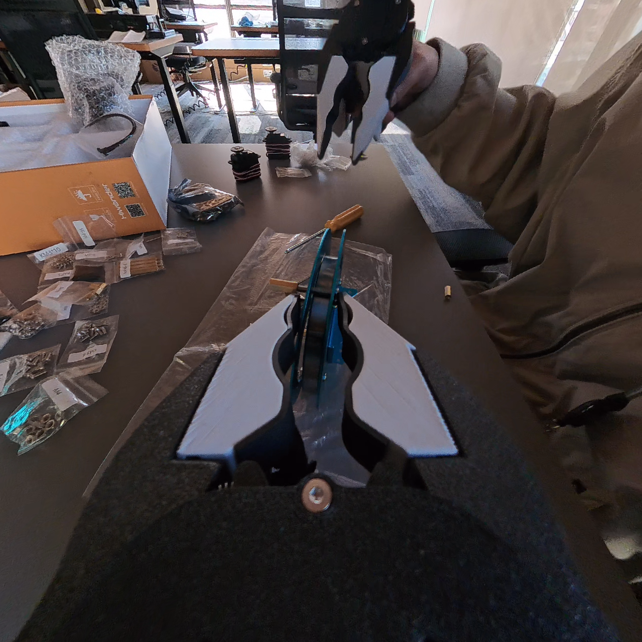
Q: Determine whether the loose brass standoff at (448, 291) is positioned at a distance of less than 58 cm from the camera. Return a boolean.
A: true
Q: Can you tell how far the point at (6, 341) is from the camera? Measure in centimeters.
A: 24.1 cm or so.
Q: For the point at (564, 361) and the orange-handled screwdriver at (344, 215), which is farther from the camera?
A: The orange-handled screwdriver at (344, 215) is more distant.
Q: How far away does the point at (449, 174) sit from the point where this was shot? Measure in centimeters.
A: It's about 40.4 cm away.
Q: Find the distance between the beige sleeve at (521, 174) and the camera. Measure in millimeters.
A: Somewhere near 360 mm.
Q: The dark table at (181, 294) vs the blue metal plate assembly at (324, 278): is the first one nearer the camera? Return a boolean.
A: false
